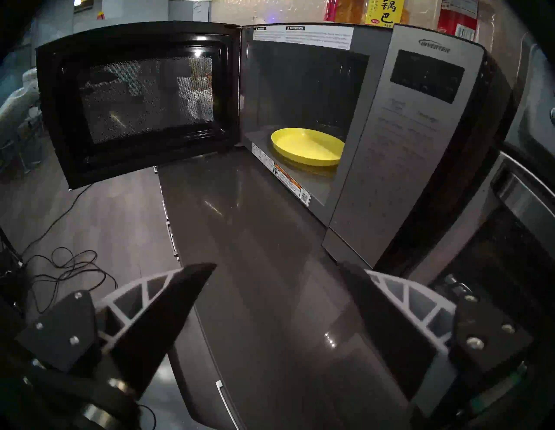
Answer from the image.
| estimated depth of the spot at pixel (265,159) | 0.50 meters |
| more distant: the spot at pixel (228,298) or the spot at pixel (157,64) | The spot at pixel (157,64) |
| the spot at pixel (323,292) z-depth | 0.28 meters |
| the spot at pixel (228,298) to the spot at pixel (157,64) straight line | 0.45 meters |
